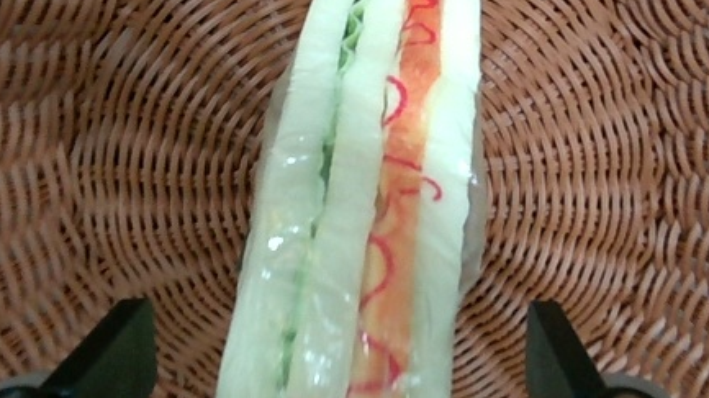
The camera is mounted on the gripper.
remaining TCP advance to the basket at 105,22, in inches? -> roughly 2.8 inches
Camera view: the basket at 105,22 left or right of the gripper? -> left
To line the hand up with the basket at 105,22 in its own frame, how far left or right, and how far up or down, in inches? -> 3.4 inches left, then 2.8 inches up
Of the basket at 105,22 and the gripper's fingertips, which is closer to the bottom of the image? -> the gripper's fingertips
